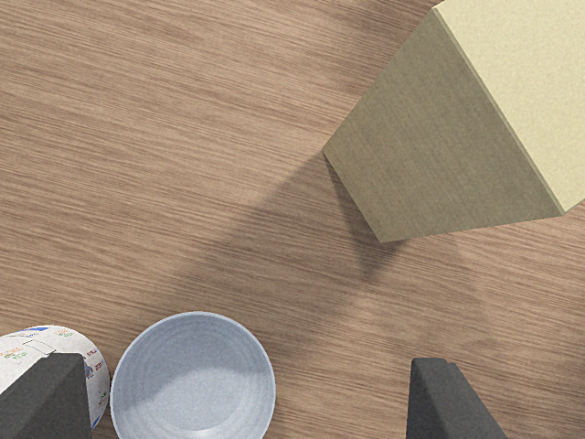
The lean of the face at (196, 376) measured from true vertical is 90 deg.
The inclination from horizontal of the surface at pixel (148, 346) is 51 deg.
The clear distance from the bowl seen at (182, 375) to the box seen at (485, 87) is 90 mm.
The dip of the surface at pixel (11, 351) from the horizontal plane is 90 deg.
